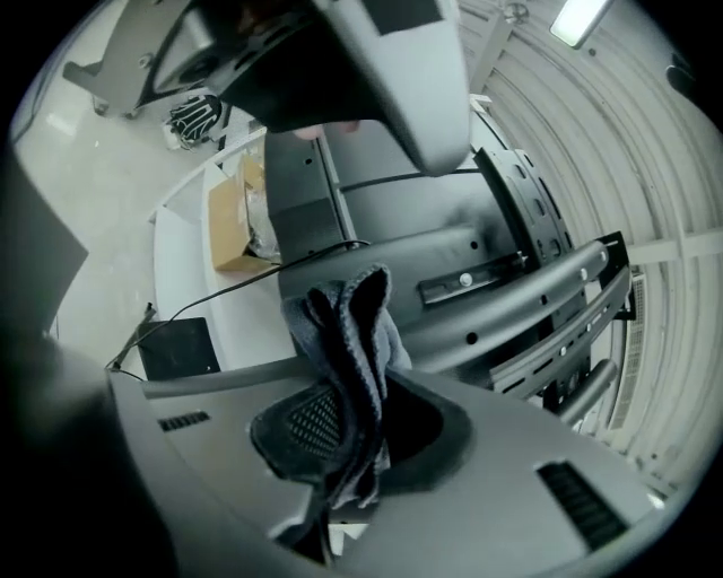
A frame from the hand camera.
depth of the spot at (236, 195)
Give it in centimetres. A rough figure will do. 46 cm.
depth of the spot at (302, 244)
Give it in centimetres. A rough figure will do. 24 cm.
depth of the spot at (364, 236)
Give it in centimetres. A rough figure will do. 25 cm.
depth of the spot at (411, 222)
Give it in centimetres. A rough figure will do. 26 cm.
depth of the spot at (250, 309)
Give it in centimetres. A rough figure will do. 62 cm.
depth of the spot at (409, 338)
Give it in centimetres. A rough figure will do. 12 cm.
